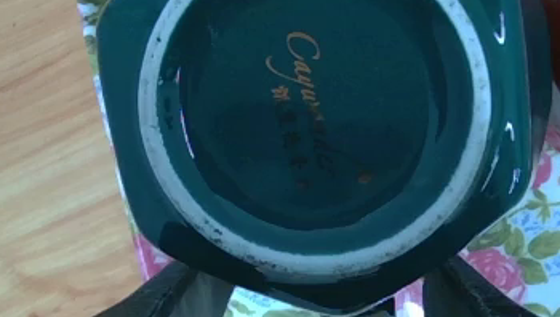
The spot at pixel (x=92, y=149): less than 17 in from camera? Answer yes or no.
yes

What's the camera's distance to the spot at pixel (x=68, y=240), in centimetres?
The distance from the camera to the spot at pixel (x=68, y=240) is 22.4 cm.

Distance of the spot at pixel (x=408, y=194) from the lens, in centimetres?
From the lens, the spot at pixel (x=408, y=194) is about 10.4 cm away.

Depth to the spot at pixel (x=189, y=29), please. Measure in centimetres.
In this image, the depth of the spot at pixel (x=189, y=29) is roughly 10.4 cm.

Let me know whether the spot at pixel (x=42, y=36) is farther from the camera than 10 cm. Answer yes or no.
yes

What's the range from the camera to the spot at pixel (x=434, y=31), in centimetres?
From the viewpoint of this photo, the spot at pixel (x=434, y=31) is 9.9 cm away.

